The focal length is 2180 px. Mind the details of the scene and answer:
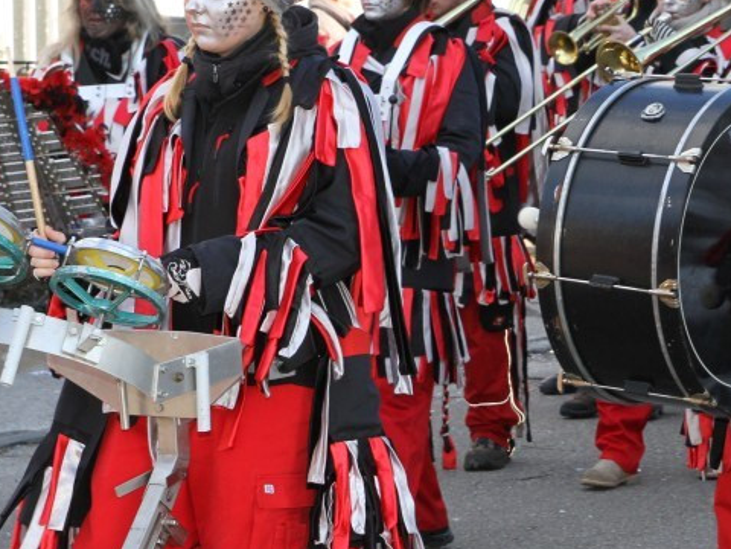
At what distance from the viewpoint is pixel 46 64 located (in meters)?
7.61

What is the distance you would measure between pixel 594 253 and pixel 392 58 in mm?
2181

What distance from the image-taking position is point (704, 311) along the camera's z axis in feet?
14.8

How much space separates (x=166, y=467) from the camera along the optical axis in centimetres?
375

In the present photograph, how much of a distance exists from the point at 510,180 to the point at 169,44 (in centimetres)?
127

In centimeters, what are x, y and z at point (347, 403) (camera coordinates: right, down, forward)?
(-3, 24, 410)

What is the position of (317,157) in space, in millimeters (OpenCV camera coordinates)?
(-90, -219, 4092)

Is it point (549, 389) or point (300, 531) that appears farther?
point (549, 389)

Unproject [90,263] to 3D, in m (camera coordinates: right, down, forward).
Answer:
(-0.45, -0.02, 3.61)

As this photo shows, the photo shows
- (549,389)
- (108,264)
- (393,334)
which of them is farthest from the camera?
(549,389)

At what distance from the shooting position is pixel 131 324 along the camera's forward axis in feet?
12.2

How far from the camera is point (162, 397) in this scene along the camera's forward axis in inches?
141

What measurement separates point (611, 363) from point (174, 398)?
1280 millimetres

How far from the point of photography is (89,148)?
519cm

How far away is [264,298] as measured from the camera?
3.94 m

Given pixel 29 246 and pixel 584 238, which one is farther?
pixel 584 238

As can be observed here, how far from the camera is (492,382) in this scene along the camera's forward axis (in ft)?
25.2

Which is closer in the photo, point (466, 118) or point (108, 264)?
point (108, 264)

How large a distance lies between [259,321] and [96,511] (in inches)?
18.0

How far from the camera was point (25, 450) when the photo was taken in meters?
8.29

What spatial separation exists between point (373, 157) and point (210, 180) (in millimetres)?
326

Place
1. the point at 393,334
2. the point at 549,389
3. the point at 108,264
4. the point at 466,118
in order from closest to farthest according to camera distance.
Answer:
the point at 108,264 < the point at 393,334 < the point at 466,118 < the point at 549,389

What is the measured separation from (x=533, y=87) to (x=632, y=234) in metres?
3.25
